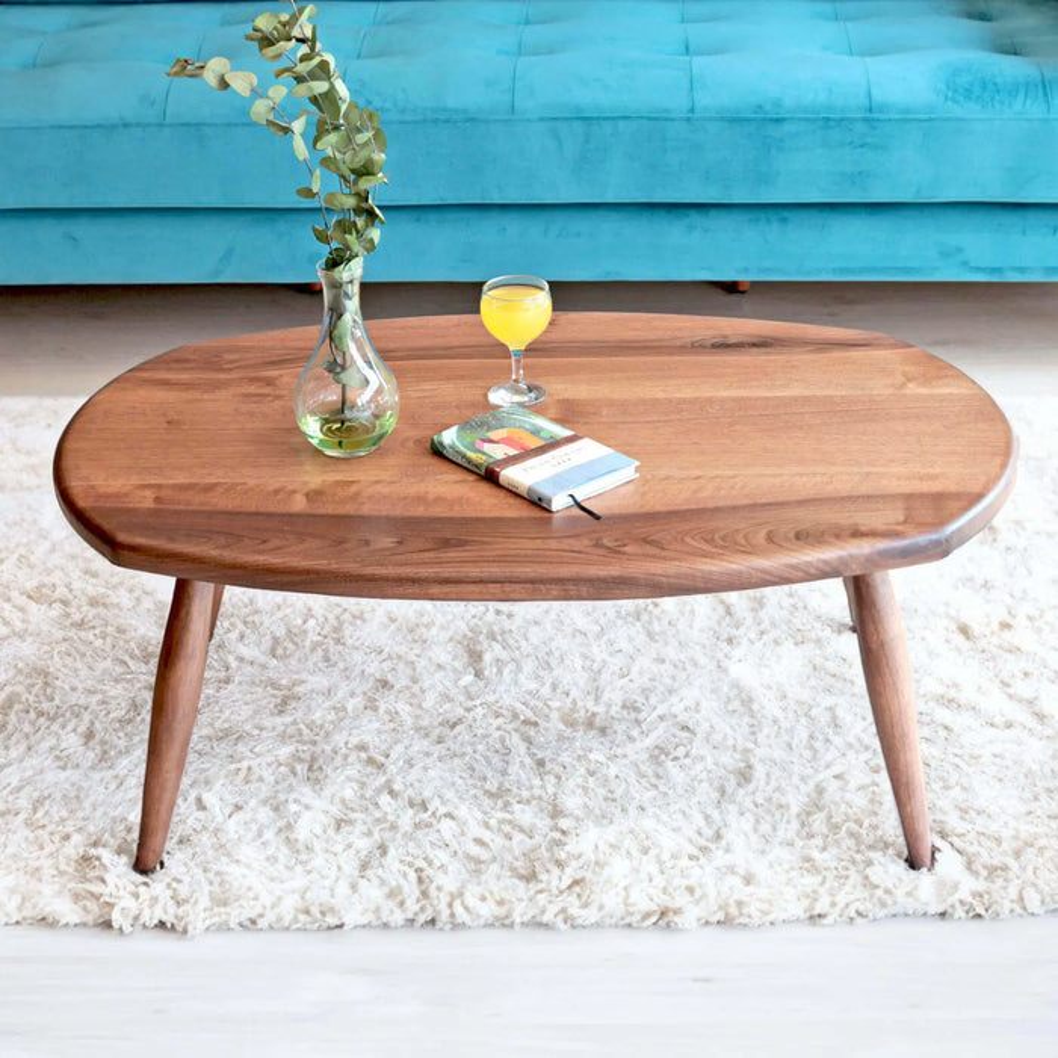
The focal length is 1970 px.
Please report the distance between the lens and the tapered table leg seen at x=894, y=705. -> The tapered table leg seen at x=894, y=705 sits about 1.97 meters away.
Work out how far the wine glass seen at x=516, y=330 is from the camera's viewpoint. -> Roughly 2.12 meters from the viewpoint.
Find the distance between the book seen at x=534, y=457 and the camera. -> 1.95 meters from the camera.
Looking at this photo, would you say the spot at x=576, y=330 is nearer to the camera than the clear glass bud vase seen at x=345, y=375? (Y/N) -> N
